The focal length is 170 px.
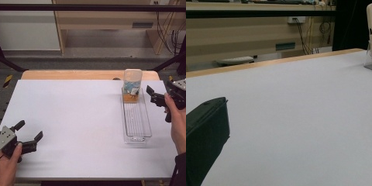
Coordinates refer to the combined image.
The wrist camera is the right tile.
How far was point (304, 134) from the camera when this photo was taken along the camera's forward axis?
0.229 metres

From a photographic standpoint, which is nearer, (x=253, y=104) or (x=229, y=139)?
(x=229, y=139)

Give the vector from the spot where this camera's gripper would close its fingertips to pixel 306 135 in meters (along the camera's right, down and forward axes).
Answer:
(0.021, 0.050, 0.115)

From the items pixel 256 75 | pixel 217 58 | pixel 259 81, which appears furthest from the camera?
pixel 217 58

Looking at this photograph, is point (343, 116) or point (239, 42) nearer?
point (343, 116)

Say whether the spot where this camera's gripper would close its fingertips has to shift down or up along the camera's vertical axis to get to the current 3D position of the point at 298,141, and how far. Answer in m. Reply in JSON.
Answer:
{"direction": "down", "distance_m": 0.056}

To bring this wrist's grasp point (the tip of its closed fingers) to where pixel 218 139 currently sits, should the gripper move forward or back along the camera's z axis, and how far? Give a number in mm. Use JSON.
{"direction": "back", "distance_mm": 31}

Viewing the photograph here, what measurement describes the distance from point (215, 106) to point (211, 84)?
12.12 inches

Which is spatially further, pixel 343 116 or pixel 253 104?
pixel 253 104

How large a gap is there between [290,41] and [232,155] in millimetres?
1563

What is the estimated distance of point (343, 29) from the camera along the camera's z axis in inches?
55.65

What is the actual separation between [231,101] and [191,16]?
2.842ft

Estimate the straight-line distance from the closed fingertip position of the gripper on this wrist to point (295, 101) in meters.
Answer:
0.191

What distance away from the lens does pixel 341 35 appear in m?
1.452

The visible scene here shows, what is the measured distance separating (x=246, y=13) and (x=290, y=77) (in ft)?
2.761

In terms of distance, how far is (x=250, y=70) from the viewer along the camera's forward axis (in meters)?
0.438

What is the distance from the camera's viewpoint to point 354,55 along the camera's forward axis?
569mm

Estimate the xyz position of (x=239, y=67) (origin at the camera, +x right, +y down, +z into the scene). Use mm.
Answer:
(-119, -78, 515)

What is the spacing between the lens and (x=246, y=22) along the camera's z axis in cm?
138.4

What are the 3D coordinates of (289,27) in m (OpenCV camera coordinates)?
(0.099, -0.611, 1.565)

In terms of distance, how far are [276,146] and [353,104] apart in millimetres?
166

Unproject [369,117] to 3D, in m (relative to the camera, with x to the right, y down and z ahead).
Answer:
(0.146, 0.039, 0.260)

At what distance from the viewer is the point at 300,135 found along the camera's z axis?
228mm

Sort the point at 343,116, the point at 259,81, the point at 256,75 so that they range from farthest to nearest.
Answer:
the point at 256,75 → the point at 259,81 → the point at 343,116

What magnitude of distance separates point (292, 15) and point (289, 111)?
107.5cm

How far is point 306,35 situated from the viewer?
5.532 feet

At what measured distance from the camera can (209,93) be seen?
33.2 cm
